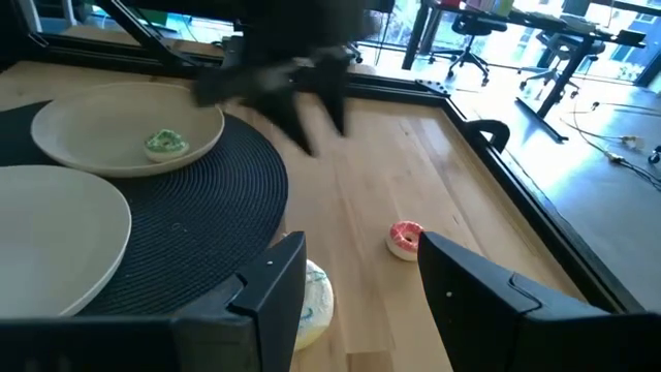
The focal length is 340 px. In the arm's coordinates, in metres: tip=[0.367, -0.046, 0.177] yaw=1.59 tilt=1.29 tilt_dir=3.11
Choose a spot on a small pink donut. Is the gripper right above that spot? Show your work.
Small pink donut: pixel (405, 238)
Going straight down, the gripper lands: below the picture
Gap right in the picture ≈ 0.090 m
Gap up in the picture ≈ 0.179 m
Picture right, in the arm's axes = (cos(yaw), sin(yaw)) = (cos(1.59), sin(1.59)) = (-0.019, 1.000)
Picture up, in the arm's axes = (-sin(yaw), cos(yaw)) = (-1.000, -0.019)
Move = gap right * picture right + gap up * picture up = 0.090 * (-0.019, 1.000) + 0.179 * (-1.000, -0.019) = (-0.181, 0.087) m
Target = tip + move = (0.367, -0.046) + (-0.181, 0.087) = (0.186, 0.041) m
Distance to move = sqrt((-0.181)^2 + 0.087^2) = 0.201 m
Lined up (within 0.02 m)? 0.201 >= 0.02, so no
